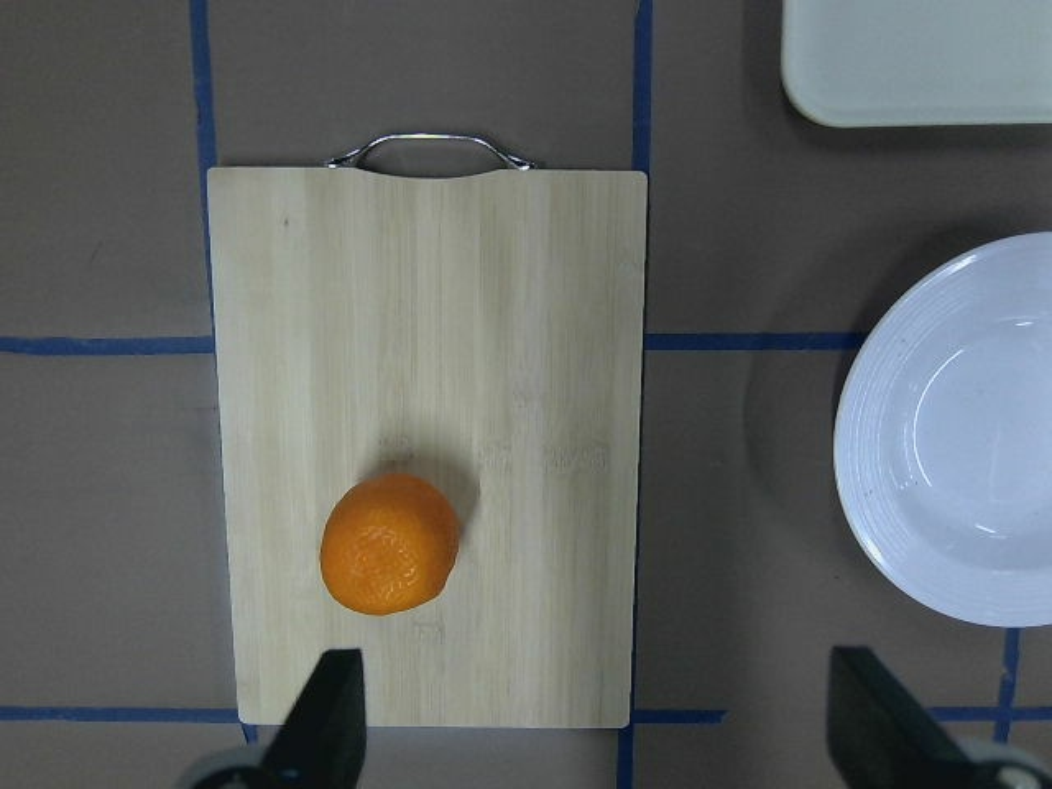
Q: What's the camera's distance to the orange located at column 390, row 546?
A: The depth is 38.3 cm.
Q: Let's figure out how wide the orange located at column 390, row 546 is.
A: I'd estimate 7.2 cm.
